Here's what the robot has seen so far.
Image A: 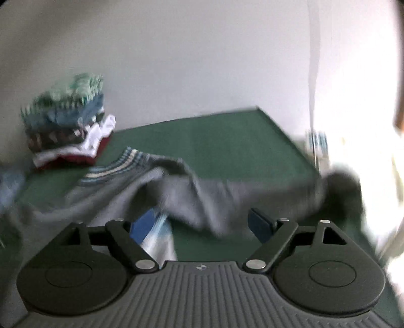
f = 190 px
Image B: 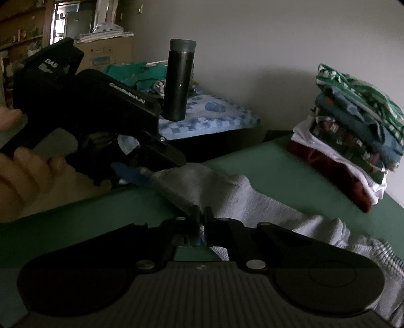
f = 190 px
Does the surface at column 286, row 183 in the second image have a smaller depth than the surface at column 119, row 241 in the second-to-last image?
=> nope
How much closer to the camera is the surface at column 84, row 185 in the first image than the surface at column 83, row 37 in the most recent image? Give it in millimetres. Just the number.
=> 391
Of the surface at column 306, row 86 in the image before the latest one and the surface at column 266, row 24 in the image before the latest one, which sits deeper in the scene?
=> surface at column 306, row 86 in the image before the latest one
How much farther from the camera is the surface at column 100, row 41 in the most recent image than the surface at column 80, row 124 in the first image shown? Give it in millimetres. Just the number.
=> 412
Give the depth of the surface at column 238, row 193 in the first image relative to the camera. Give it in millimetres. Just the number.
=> 274
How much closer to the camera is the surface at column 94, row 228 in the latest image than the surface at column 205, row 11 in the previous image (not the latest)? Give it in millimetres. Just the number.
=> 241
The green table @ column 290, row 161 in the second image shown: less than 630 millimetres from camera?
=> yep
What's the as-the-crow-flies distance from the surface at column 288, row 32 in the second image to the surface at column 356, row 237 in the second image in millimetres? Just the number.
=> 605
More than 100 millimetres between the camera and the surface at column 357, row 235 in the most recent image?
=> yep
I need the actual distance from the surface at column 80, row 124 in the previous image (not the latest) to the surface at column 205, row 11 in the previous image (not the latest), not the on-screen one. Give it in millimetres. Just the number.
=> 460
